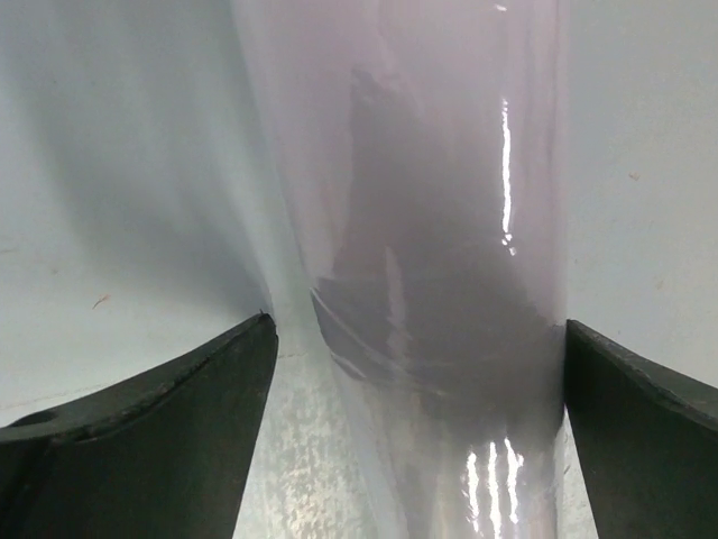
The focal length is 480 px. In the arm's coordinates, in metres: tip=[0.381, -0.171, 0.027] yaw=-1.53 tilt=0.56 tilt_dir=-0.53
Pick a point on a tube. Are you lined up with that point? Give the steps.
Tube: pixel (411, 94)
Spot straight below the gripper: (406, 320)
Error right in the picture: about 0.005 m
Error up in the picture: about 0.067 m
Picture right, in the arm's axes = (cos(yaw), sin(yaw)) = (cos(-1.53), sin(-1.53)) = (0.041, -0.999)
Picture up, in the arm's axes = (-sin(yaw), cos(yaw)) = (0.999, 0.041)
Move = error right * picture right + error up * picture up = 0.005 * (0.041, -0.999) + 0.067 * (0.999, 0.041) = (0.067, -0.002) m
Goal = tip + move = (0.381, -0.171) + (0.067, -0.002) = (0.448, -0.173) m
Distance to move = sqrt(0.067^2 + (-0.002)^2) = 0.067 m
Lined up (within 0.02 m)? 0.067 >= 0.02, so no
